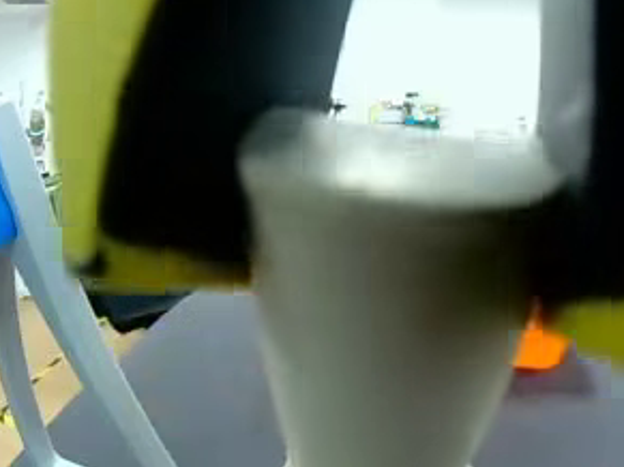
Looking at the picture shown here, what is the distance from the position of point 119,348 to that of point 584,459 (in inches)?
86.10

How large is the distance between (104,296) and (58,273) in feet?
4.319

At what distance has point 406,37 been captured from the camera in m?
4.714

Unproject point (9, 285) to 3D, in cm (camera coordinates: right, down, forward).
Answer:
(-18.1, 1.7, 22.8)

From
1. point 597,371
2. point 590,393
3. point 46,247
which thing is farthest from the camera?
point 597,371

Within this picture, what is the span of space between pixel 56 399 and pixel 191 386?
5.509 ft

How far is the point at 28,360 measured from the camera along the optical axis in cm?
196.4

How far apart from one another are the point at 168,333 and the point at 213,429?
0.618ft

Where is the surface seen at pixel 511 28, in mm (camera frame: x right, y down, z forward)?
(2026, -2421, 4389)

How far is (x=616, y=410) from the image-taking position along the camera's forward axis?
0.313m

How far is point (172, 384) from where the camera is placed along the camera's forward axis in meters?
0.405

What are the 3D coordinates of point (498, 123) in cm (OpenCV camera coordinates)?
(198.4, -132.1, 469.8)

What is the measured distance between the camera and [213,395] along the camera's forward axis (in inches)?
15.21

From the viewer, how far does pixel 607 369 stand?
375 millimetres

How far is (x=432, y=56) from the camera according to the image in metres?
4.704

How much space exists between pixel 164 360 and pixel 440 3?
512.0 cm

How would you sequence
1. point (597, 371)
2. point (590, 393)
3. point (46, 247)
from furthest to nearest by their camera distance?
point (597, 371) → point (590, 393) → point (46, 247)

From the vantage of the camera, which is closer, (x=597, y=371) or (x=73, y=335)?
(x=73, y=335)

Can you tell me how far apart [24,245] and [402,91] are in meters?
5.098

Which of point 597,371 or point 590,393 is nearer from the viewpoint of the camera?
point 590,393

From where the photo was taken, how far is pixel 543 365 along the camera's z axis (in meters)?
0.381

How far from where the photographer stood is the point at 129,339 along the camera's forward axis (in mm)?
2142
